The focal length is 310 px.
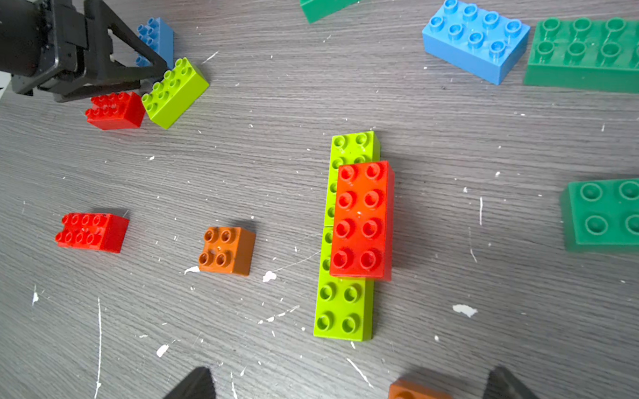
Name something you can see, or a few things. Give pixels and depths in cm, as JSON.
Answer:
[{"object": "green brick", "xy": [594, 56], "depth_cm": 16.4}, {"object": "red brick", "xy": [362, 220], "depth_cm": 17.9}]

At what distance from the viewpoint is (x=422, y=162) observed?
0.696ft

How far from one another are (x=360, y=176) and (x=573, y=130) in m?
0.132

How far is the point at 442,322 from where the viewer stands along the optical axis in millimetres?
176

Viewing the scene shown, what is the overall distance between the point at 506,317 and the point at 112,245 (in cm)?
33.8

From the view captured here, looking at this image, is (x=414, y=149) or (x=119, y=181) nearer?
(x=414, y=149)

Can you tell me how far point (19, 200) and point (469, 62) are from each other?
0.553 m

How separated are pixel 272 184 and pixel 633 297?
0.787 ft

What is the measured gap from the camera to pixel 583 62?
166 millimetres

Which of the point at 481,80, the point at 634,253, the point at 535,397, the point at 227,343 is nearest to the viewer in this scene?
the point at 535,397

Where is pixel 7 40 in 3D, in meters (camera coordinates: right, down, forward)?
(-0.230, -0.111, 0.263)

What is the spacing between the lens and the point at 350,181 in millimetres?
188

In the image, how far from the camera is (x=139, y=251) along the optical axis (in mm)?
316

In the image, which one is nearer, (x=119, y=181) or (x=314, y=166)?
(x=314, y=166)

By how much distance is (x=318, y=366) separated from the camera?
20.3 cm

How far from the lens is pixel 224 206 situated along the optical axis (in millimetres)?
284

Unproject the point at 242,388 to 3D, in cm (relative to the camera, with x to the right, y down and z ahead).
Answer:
(-5.2, 12.2, 22.3)

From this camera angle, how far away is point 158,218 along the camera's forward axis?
1.045 feet
